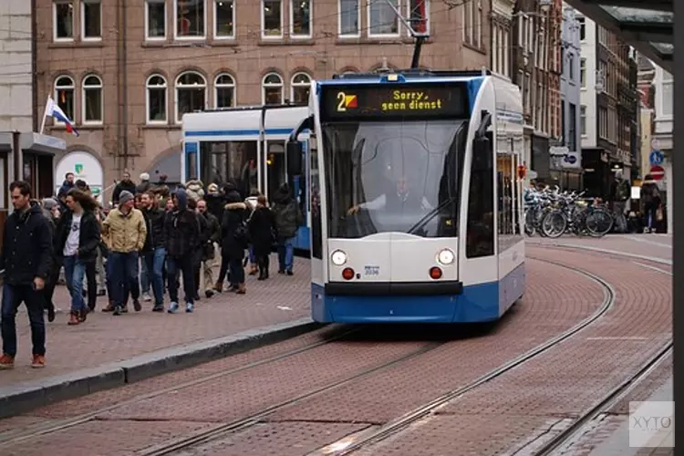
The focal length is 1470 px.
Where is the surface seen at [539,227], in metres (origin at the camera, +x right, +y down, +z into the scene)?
(5.71, -0.01, 42.59)

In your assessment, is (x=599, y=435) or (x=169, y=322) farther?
(x=169, y=322)

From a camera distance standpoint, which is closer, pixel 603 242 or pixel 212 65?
pixel 603 242

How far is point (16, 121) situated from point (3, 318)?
4701 cm

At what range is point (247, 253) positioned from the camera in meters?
31.2

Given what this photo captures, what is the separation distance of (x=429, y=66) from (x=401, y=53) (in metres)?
1.58

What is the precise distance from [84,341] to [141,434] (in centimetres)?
656

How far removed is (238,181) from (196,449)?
26.0 m

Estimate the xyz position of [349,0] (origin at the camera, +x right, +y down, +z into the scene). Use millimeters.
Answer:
(320, -9391, 60812)

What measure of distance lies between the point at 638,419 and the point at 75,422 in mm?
4699

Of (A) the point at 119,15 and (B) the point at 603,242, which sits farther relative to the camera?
(A) the point at 119,15

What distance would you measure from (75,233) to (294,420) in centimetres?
860

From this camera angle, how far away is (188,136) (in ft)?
125

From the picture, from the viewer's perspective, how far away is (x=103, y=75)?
60.8 metres

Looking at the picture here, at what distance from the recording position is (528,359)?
1614 centimetres

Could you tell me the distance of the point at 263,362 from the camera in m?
16.9

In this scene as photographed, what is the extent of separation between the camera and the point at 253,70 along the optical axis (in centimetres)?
6069

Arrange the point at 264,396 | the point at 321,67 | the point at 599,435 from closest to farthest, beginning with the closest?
the point at 599,435
the point at 264,396
the point at 321,67

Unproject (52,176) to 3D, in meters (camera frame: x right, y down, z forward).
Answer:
(-5.86, -1.04, 29.84)

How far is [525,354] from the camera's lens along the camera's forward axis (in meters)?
16.7

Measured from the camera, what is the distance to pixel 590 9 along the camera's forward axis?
1157cm

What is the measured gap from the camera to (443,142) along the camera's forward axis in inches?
707

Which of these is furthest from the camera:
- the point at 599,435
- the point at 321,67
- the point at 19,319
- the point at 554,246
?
the point at 321,67
